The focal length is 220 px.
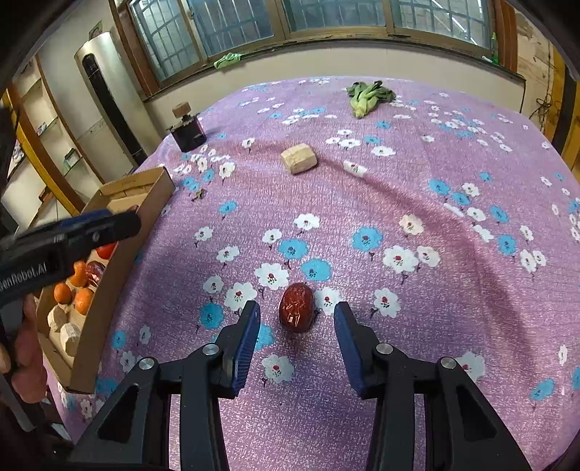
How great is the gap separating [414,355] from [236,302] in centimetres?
12.8

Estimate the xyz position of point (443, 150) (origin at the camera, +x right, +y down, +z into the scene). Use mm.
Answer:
(185, -124, 214)

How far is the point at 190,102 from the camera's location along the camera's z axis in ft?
4.342

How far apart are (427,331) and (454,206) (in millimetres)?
122

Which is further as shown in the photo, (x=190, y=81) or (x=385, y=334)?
(x=190, y=81)

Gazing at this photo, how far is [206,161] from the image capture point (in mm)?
272

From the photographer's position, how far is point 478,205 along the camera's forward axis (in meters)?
0.160

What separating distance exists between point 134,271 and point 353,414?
24.8 centimetres

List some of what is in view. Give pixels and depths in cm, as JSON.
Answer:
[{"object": "wooden knob", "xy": [181, 110], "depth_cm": 30.1}, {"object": "green leafy vegetable", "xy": [368, 94], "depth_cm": 29.7}, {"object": "wrinkled dark red jujube", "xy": [296, 307], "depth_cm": 13.1}, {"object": "purple flowered tablecloth", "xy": [453, 301], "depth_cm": 12.3}, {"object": "pale wooden block", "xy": [299, 158], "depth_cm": 21.3}]

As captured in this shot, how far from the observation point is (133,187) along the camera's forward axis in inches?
11.18

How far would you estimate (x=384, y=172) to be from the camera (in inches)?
8.10

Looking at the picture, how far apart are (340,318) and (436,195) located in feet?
0.508

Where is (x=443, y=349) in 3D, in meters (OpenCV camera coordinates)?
(0.092, 0.063, 0.108)

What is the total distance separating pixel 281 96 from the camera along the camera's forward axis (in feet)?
1.412

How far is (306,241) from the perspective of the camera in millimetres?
176

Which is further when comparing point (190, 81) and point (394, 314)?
point (190, 81)

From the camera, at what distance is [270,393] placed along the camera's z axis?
116 millimetres

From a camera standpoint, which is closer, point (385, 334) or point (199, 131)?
point (385, 334)
